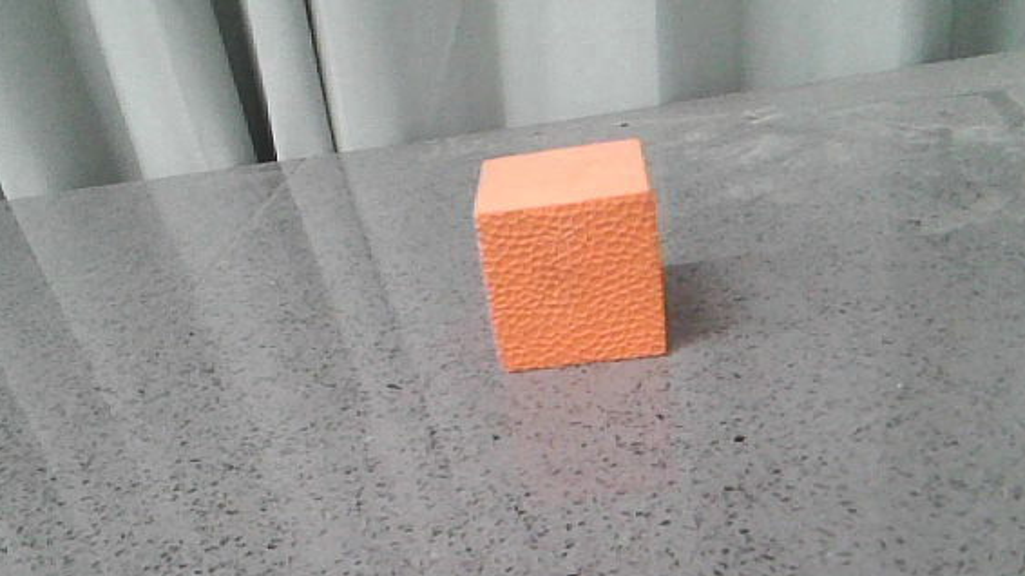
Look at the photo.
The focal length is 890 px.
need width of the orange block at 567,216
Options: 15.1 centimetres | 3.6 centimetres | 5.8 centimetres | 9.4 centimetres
5.8 centimetres

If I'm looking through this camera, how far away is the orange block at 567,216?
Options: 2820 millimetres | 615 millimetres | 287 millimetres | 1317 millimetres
287 millimetres

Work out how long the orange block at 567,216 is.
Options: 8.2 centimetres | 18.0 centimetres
8.2 centimetres

